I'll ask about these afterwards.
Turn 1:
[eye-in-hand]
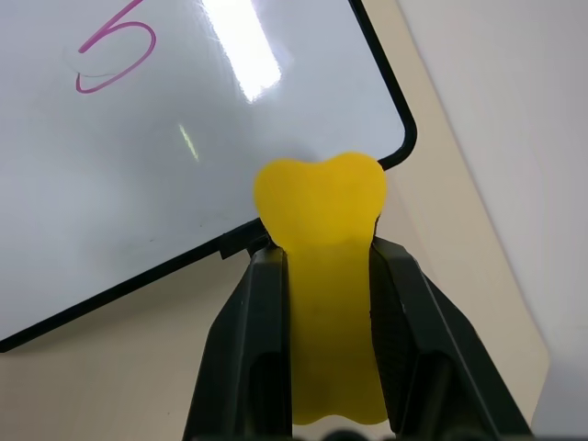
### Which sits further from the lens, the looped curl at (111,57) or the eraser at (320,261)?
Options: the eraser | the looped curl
the looped curl

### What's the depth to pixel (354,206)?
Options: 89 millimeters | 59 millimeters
89 millimeters

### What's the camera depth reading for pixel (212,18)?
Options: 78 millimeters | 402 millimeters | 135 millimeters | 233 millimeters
135 millimeters

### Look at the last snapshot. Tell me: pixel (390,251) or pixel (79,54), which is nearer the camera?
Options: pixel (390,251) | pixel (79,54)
pixel (390,251)

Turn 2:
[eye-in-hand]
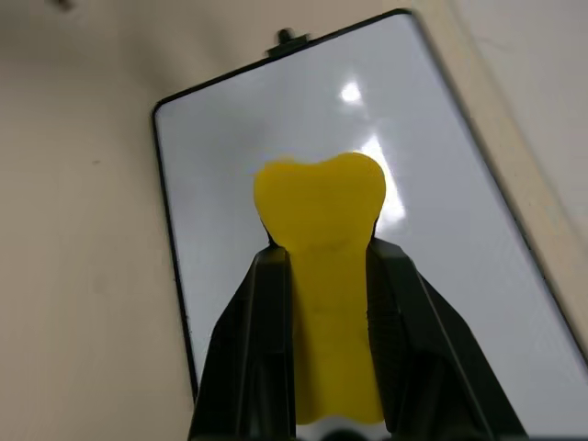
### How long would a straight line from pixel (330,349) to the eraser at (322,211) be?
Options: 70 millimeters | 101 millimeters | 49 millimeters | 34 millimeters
34 millimeters

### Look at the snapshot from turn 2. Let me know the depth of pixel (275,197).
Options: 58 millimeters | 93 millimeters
93 millimeters

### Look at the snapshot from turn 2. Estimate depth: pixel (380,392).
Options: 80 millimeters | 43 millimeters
80 millimeters

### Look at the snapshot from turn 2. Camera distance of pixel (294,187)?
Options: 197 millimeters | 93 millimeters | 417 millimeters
93 millimeters

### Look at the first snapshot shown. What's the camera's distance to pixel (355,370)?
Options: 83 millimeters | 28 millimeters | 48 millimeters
83 millimeters

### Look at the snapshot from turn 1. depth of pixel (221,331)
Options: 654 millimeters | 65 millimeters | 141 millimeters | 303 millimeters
65 millimeters

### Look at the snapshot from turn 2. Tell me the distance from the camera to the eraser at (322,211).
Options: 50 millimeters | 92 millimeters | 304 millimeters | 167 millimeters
92 millimeters

